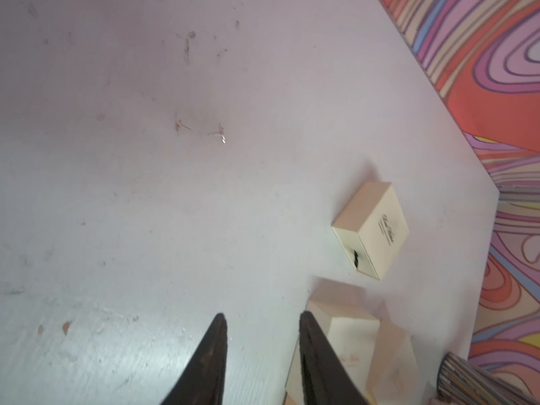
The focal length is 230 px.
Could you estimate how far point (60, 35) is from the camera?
129 mm

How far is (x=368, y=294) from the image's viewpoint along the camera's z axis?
327 millimetres

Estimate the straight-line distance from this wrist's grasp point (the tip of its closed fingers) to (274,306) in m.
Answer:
0.15

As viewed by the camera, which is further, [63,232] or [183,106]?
[183,106]

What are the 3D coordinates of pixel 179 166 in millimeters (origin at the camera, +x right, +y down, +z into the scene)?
(-71, -26, 173)

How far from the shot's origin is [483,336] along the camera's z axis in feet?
2.01

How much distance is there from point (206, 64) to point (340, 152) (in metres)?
0.17

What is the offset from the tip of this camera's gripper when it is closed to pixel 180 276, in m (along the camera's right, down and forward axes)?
(-0.068, 0.007, 0.084)

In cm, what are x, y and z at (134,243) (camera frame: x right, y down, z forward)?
(-9.8, 2.8, 16.0)

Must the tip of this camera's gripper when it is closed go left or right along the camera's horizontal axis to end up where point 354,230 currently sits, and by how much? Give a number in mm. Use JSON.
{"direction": "right", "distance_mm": 95}

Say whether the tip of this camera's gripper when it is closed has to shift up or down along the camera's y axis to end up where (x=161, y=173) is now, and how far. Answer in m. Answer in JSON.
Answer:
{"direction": "up", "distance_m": 0.069}

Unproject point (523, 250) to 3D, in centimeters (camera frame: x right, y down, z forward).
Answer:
(64.8, 11.6, 61.2)

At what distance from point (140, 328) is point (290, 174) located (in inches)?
7.03

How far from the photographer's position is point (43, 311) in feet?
0.44

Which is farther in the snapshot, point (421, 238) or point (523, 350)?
point (523, 350)

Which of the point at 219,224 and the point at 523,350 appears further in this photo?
the point at 523,350

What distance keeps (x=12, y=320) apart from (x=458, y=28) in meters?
0.55

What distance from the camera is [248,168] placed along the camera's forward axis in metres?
0.21

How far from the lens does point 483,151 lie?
21.74 inches

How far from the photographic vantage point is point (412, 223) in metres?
0.39

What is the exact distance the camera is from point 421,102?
374 millimetres

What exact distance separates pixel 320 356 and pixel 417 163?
0.40m

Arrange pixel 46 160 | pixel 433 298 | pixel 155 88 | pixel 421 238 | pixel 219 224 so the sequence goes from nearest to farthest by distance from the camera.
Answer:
1. pixel 46 160
2. pixel 155 88
3. pixel 219 224
4. pixel 421 238
5. pixel 433 298

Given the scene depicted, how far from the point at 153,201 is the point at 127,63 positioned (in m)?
0.09

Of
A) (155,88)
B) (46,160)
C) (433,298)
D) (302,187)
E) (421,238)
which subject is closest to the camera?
(46,160)

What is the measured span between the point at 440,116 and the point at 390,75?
0.17 meters

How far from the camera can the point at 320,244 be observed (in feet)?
0.88
